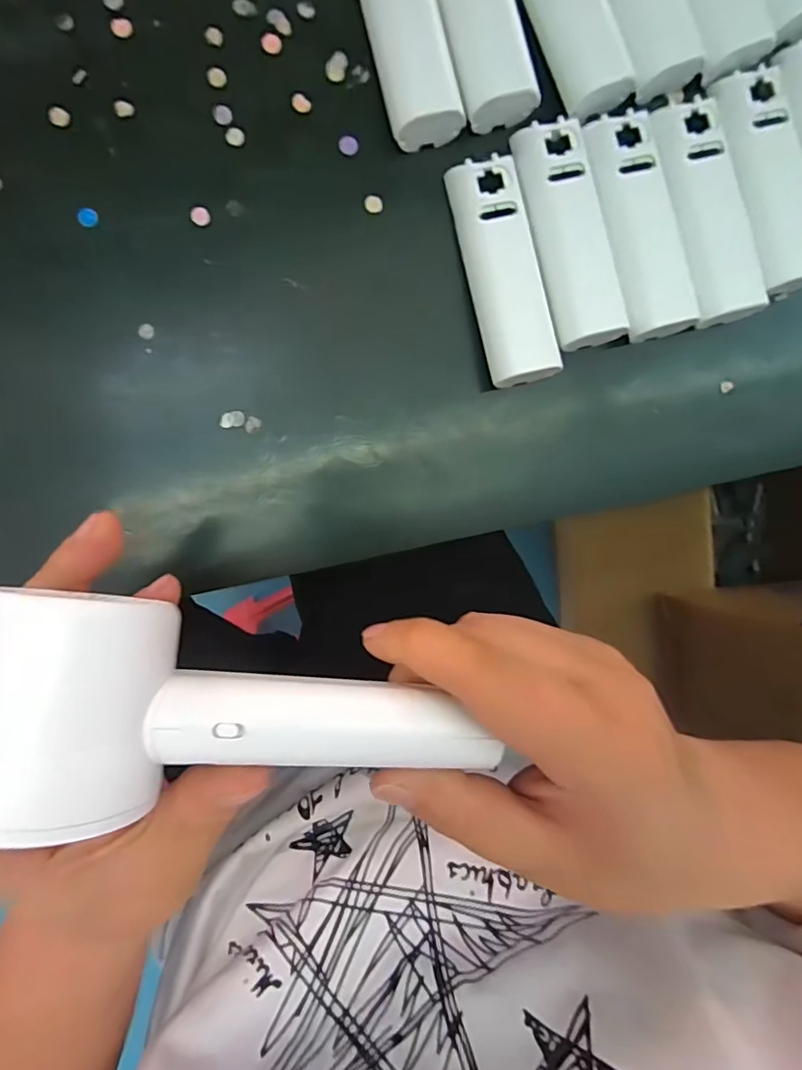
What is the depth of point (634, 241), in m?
0.246
